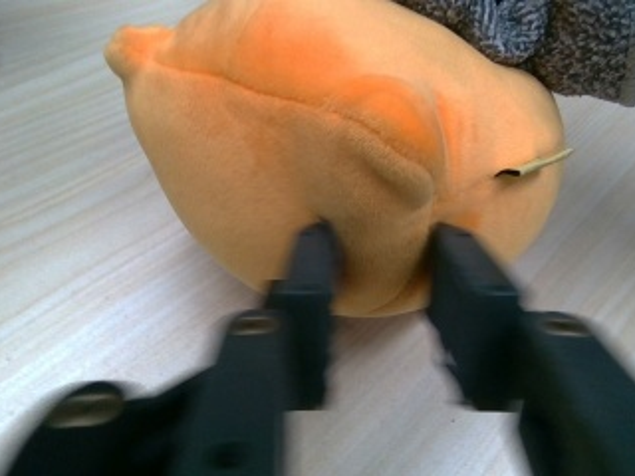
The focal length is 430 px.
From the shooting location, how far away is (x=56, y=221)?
0.607 feet

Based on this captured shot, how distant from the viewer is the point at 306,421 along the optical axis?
0.15m

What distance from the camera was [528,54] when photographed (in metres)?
0.13

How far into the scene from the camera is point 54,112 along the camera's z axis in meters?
0.22

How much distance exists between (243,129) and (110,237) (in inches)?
4.38

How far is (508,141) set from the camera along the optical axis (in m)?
0.10

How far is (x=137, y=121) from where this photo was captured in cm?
11.5

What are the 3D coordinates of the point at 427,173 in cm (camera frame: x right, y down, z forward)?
(2.3, -1.3, 8.7)

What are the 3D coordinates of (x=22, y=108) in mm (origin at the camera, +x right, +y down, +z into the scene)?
(-146, -65, 223)

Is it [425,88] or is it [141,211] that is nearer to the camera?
[425,88]

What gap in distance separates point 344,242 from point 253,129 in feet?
0.11

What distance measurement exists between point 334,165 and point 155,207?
0.13m

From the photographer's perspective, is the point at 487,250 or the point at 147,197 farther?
the point at 147,197

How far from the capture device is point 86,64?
248 millimetres

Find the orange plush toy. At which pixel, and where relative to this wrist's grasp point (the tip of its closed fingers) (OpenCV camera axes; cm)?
[322,129], offset (-1.6, -2.9, -2.5)

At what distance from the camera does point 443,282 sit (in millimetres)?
89

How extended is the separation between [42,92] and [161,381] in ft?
0.57

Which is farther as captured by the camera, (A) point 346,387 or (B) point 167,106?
(A) point 346,387
